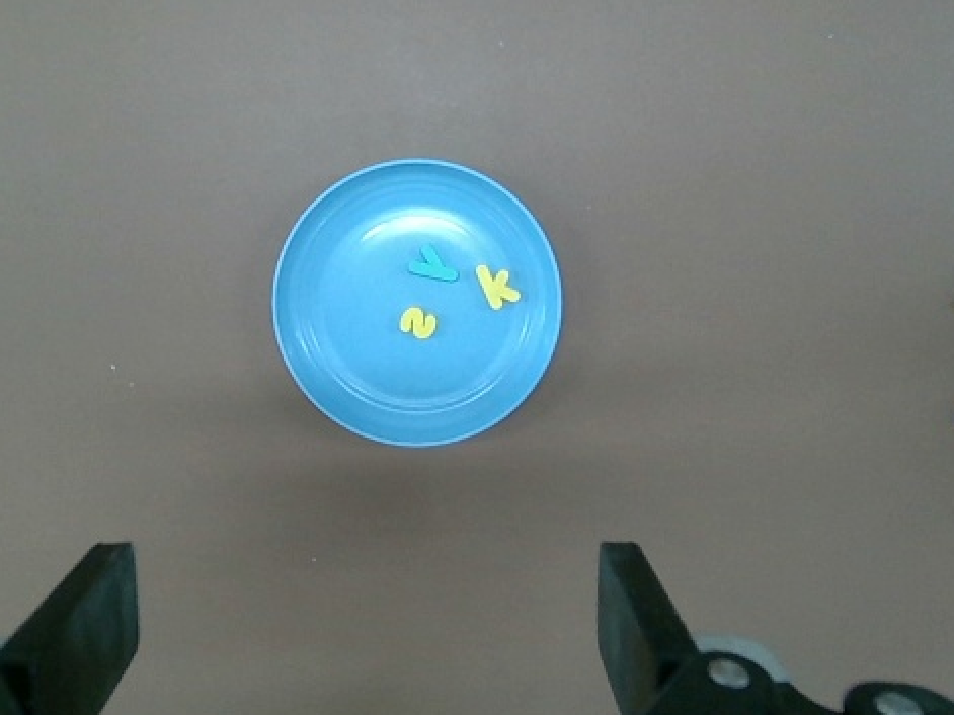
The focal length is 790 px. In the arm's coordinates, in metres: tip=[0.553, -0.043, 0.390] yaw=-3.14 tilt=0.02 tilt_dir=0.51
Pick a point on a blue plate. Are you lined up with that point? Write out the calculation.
Blue plate: pixel (416, 280)
Going straight down, the gripper lands at: (413, 299)
Error right in the picture ≈ 0.002 m
Error up in the picture ≈ 0.014 m
Picture right, in the arm's axes = (cos(yaw), sin(yaw)) = (cos(-3.14), sin(-3.14)) = (-1.000, -0.002)
Picture up, in the arm's axes = (-sin(yaw), cos(yaw)) = (0.002, -1.000)
Move = error right × picture right + error up × picture up = 0.002 × (-1.000, -0.002) + 0.014 × (0.002, -1.000) = (-0.002, -0.014) m
Target = tip + move = (0.553, -0.043) + (-0.002, -0.014) = (0.551, -0.057) m
Length of the move = √((-0.002)² + (-0.014)²) = 0.014 m
Lined up (within 0.02 m)? 0.014 < 0.02, so yes
